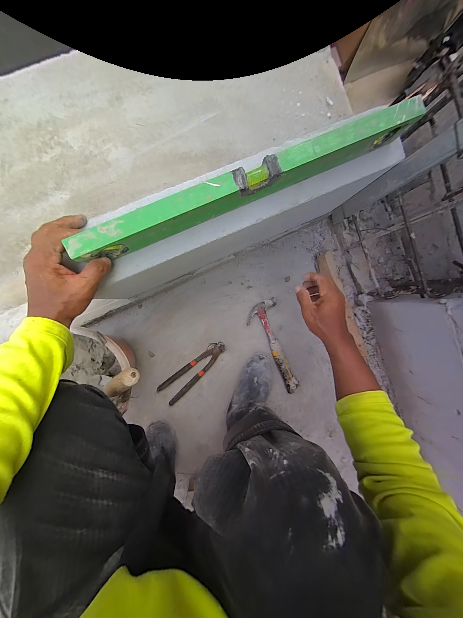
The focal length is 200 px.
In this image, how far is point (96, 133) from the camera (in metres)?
0.497

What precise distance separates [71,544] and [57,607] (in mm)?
52

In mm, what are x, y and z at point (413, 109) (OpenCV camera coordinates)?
(257, -281, 275)

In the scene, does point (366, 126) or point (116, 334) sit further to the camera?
point (116, 334)

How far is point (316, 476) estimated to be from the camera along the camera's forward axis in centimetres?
16.3

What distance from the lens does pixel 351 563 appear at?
0.408 ft

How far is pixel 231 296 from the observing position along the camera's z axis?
0.562m

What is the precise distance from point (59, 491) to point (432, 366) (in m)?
0.688

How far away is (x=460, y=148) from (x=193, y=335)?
59.2 cm

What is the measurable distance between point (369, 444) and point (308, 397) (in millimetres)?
324

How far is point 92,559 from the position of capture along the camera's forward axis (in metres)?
0.230

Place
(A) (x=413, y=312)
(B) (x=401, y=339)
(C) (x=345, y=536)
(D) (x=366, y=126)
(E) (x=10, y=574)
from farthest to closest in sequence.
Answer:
(B) (x=401, y=339), (A) (x=413, y=312), (D) (x=366, y=126), (E) (x=10, y=574), (C) (x=345, y=536)

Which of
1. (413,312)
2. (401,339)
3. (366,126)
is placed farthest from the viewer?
(401,339)

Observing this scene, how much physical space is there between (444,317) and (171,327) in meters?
0.609

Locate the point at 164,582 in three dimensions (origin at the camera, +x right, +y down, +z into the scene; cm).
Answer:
(-5.7, 23.4, 16.7)

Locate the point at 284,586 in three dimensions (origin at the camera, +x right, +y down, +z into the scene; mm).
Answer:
(32, 170, 119)

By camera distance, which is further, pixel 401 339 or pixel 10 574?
pixel 401 339

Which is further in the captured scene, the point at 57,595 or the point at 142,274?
the point at 142,274

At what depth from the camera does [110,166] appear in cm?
50.1

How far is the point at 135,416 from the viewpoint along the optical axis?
539 mm

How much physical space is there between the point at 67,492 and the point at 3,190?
0.675 metres

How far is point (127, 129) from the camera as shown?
0.505 metres

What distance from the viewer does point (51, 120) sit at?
483mm
